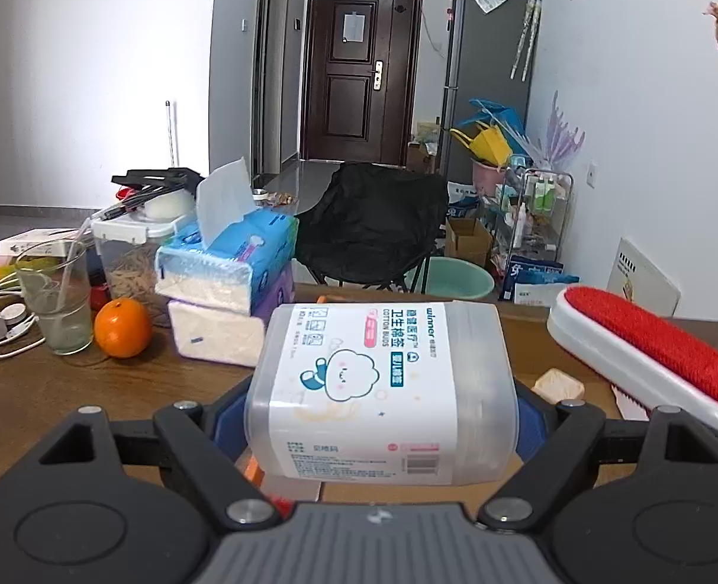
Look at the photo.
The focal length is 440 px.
which one is more distant the spot at (372, 131) or the spot at (227, 344)
Answer: The spot at (372, 131).
what is distance between the spot at (438, 394) and the spot at (227, 344)
Report lengths in feet.
Answer: Roughly 1.1 ft.
Report the depth value at the spot at (438, 394). Report lengths in feet.
Answer: Roughly 0.4 ft.
Tell me which of the spot at (355, 32) and the spot at (216, 164) sits nearer to the lens.
Answer: The spot at (216, 164).
The spot at (315, 109) to the spot at (372, 131), how far (feet)?
Answer: Roughly 2.2 ft.
